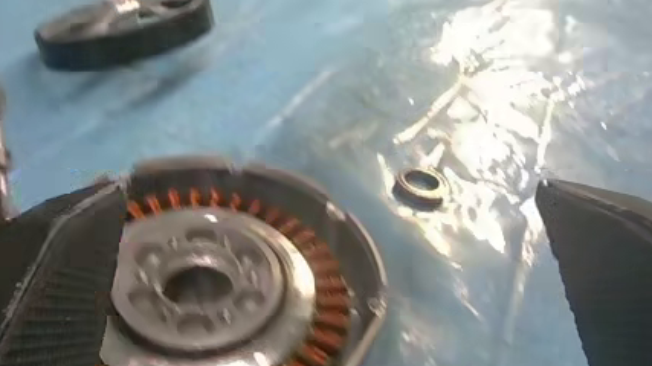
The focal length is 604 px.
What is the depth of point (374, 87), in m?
0.273
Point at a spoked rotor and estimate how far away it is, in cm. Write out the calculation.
Position in the image: (121, 28)
Opposite edges: (40, 54), (209, 1)
Size in pixels = √((209 - 40)² + (54 - 1)²) = 177 px
Physical size ≈ 7.8 cm
Distance from the camera = focal length × physical size / size in pixels = 604 × 7.8 / 177 = 26.6 cm
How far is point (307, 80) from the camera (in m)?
0.274
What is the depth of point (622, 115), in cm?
26.6
